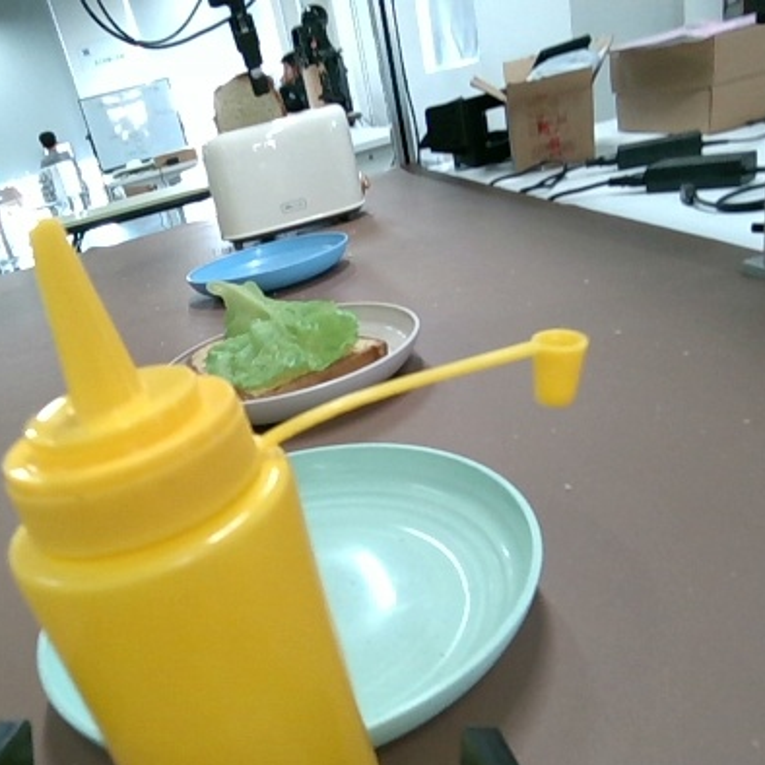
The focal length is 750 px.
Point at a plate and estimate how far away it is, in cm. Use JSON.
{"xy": [426, 542], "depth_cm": 31.8}
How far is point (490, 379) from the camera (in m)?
0.479
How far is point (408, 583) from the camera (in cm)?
29.8
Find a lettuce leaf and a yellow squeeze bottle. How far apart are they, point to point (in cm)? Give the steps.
Lettuce leaf: pixel (280, 340), depth ≈ 52.2 cm
Yellow squeeze bottle: pixel (164, 562), depth ≈ 10.1 cm
Difference in the image plane ≈ 10.2 cm
Depth difference = 52.2 - 10.1 = 42.1 cm
Straight-line distance = sqrt(difference in the image plane^2 + depth difference^2) = sqrt(10.2^2 + 42.1^2) = 43.3 cm
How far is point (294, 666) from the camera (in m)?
0.119
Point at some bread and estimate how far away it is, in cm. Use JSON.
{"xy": [369, 348], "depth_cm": 52.7}
